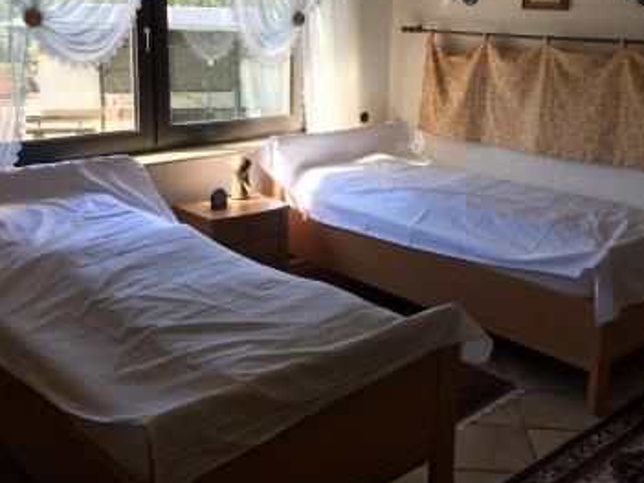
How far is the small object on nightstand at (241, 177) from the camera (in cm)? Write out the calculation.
Edge pixels: (242, 155), (239, 200)
True size ≈ 22.0 cm
Size in pixels = √((242 − 239)² + (200 − 155)²) = 45 px
Focal length ≈ 770 px
Depth = focal length × true size ÷ size in pixels = 770 × 22.0 ÷ 45 = 376.4 cm
